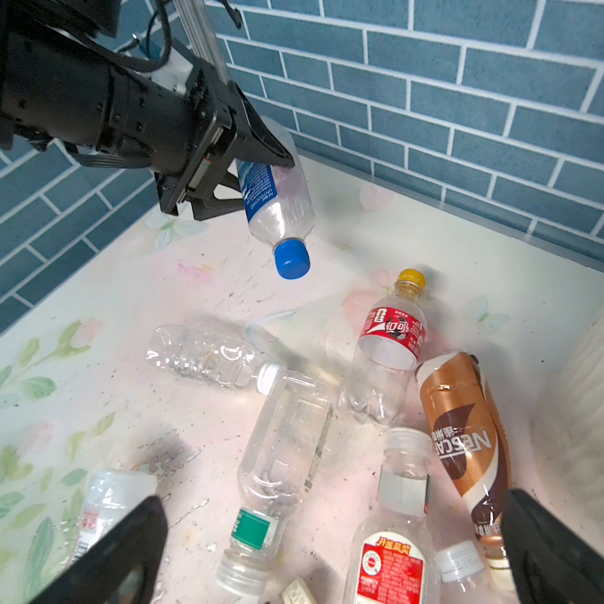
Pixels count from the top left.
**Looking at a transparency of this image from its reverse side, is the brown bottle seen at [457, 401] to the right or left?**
left

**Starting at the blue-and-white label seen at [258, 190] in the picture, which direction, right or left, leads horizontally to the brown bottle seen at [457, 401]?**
right

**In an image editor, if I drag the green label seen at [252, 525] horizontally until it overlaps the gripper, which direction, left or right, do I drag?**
right

